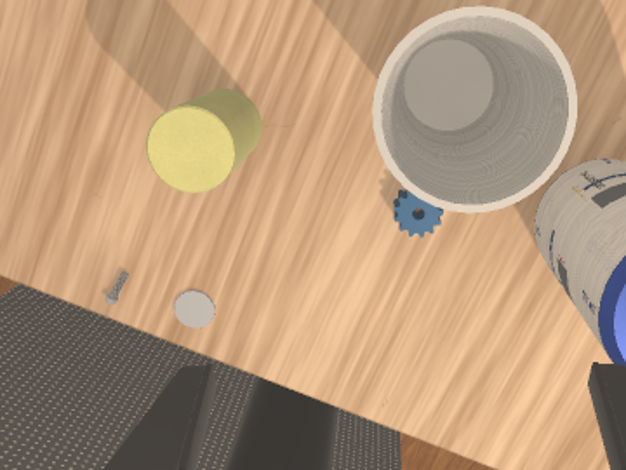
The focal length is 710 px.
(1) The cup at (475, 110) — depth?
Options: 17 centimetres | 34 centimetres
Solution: 34 centimetres
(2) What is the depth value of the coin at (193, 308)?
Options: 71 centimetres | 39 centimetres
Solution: 39 centimetres
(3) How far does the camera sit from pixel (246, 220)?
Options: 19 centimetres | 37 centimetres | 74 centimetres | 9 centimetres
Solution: 37 centimetres
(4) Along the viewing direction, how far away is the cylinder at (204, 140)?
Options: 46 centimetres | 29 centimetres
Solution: 29 centimetres
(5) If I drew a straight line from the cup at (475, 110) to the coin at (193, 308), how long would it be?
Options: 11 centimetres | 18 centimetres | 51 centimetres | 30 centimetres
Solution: 18 centimetres
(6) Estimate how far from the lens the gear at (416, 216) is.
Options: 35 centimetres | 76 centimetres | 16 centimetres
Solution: 35 centimetres
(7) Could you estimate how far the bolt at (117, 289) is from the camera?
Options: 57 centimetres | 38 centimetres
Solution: 38 centimetres
